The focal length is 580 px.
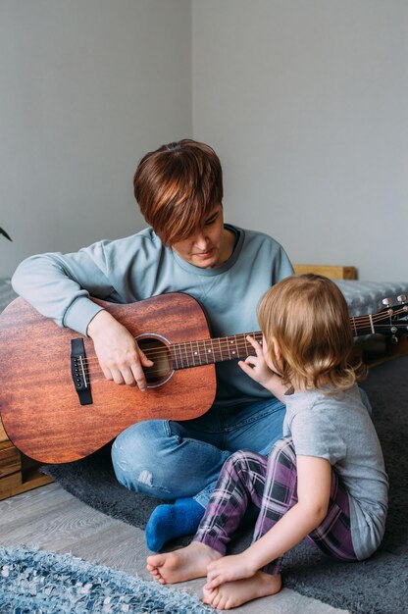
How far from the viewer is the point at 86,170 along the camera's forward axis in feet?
11.6

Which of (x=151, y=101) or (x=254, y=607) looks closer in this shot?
(x=254, y=607)

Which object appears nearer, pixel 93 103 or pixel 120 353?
pixel 120 353

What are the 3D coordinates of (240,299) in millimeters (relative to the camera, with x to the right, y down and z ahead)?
(87, -17, 1378)

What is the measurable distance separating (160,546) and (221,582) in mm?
198

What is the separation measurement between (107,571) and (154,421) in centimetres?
30

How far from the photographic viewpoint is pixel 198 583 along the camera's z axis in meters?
1.03

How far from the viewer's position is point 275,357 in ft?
3.45

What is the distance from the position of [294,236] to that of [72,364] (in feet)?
8.57

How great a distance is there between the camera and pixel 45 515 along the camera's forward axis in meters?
1.30

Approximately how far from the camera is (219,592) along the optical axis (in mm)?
965

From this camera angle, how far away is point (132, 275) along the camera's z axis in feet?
4.55

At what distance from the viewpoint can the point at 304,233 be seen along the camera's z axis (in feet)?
12.0

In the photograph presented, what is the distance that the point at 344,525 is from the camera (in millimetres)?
1011

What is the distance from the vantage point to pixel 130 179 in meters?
3.81

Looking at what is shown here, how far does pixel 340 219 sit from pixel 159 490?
8.42 feet

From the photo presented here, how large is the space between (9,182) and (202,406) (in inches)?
91.4

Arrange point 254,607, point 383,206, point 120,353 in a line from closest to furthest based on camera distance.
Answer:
point 254,607 < point 120,353 < point 383,206

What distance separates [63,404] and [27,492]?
11.1 inches

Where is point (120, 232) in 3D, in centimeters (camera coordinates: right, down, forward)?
(-55, -48, 382)

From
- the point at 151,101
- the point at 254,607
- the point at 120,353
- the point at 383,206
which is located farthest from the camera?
the point at 151,101

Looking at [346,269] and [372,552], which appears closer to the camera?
[372,552]

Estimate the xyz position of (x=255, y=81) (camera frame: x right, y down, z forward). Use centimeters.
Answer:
(33, -146, 379)
